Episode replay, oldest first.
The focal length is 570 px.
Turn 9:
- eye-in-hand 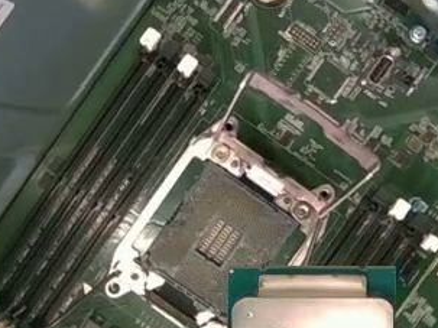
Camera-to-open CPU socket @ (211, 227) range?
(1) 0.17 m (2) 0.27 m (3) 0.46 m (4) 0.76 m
2
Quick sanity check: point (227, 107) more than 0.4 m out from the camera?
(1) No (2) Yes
1
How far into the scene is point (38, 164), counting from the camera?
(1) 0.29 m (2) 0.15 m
1
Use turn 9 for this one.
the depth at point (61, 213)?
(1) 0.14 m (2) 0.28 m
2
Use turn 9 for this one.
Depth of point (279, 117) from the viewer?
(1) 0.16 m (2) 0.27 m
2
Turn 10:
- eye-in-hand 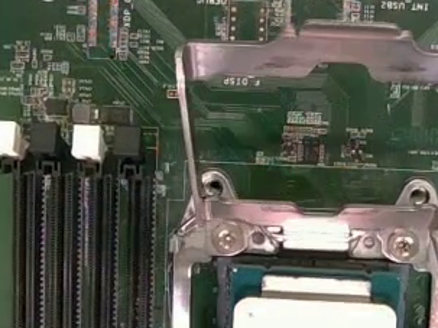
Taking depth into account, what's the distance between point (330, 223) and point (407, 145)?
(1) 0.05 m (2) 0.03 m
2
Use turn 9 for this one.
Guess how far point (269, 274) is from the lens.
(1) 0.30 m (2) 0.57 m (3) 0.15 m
3
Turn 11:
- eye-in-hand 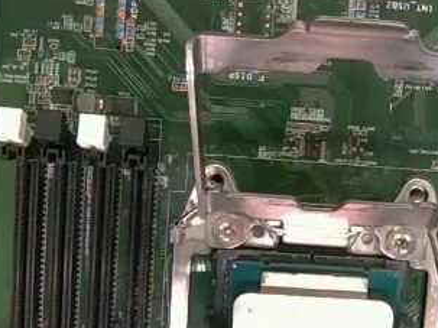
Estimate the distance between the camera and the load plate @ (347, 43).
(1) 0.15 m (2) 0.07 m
1
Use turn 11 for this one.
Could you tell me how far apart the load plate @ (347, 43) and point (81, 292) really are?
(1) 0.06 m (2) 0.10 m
2
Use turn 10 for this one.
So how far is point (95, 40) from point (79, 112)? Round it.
0.02 m
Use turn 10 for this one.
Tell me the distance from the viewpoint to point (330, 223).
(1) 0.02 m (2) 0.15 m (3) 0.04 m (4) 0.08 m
2
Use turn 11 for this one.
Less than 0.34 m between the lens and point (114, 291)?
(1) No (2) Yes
2
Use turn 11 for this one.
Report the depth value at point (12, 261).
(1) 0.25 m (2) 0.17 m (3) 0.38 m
2
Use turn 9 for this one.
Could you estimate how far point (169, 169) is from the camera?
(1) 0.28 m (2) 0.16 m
1
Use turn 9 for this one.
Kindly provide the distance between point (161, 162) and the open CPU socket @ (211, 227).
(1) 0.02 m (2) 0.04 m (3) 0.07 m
2
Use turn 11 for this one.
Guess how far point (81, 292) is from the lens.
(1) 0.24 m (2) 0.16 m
2
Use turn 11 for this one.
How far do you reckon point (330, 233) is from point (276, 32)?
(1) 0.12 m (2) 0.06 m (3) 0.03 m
2
